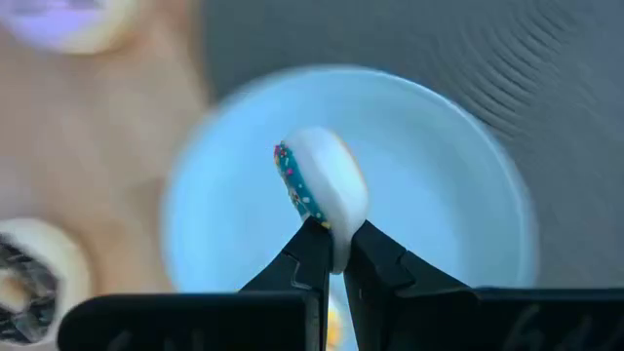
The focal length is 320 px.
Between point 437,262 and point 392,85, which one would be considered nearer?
point 392,85

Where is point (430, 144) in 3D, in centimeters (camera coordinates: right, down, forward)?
(6.3, -1.6, 16.6)

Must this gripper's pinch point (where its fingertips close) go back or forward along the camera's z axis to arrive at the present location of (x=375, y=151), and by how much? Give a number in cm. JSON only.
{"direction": "forward", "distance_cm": 6.5}

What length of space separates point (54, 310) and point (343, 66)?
22.2 centimetres

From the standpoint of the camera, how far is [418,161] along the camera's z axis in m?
0.172

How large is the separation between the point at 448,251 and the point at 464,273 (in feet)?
0.049

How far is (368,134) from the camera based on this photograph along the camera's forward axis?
172 mm

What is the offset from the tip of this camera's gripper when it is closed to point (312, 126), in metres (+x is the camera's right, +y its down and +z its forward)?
(-0.009, -0.045, 0.065)

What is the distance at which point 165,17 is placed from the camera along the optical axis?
0.578 feet

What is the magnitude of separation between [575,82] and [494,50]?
0.043 metres

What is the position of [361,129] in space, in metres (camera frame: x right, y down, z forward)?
(0.028, -0.025, 0.172)

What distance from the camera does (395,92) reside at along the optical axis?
157 mm

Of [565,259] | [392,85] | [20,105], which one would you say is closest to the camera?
[392,85]

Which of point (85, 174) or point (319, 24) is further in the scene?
point (85, 174)

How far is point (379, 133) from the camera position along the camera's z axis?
6.72 inches

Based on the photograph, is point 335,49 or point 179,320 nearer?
point 179,320

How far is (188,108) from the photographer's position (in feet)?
0.608

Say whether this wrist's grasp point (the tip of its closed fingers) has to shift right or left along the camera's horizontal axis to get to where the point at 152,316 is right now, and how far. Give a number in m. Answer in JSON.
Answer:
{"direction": "left", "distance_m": 0.028}

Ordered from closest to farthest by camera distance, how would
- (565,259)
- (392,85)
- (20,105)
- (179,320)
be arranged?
(179,320) → (392,85) → (565,259) → (20,105)

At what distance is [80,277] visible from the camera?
19.7 cm

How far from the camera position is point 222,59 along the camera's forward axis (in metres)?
0.177

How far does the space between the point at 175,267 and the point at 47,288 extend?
0.258ft

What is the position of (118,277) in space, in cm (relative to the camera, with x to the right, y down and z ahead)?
(-13.2, 7.0, 21.7)

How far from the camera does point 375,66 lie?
0.167m

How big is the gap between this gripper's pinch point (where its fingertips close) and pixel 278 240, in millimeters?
92

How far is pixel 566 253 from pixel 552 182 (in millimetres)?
43

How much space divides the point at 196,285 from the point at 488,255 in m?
0.169
